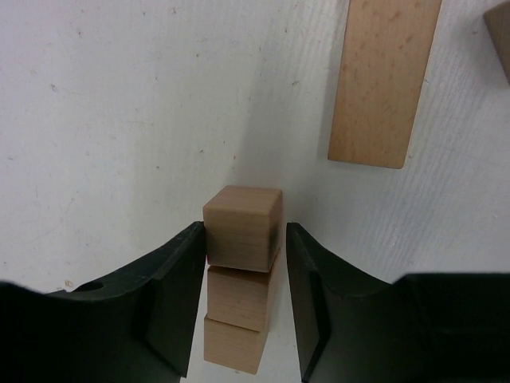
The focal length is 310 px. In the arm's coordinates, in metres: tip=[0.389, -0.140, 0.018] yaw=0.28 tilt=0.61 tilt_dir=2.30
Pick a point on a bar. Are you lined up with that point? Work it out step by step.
Bar: at (386, 80)
Spot straight below the gripper: (242, 245)
Offset right in the picture ~ 0.056 m
Offset up in the picture ~ 0.074 m
Picture right, in the arm's axes = (cos(yaw), sin(yaw)) = (cos(0.28), sin(0.28)) = (0.961, 0.276)
Picture up, in the arm's axes = (-sin(yaw), cos(yaw)) = (-0.276, 0.961)
Move = offset right * picture right + offset up * picture up = 0.056 * (0.961, 0.276) + 0.074 * (-0.276, 0.961) = (0.033, 0.087) m
New position = tip + move = (0.389, -0.140) + (0.033, 0.087) = (0.422, -0.053) m
Distance to move = sqrt(0.033**2 + 0.087**2) = 0.093 m
Lined up (within 0.02 m)? 0.093 >= 0.02, so no
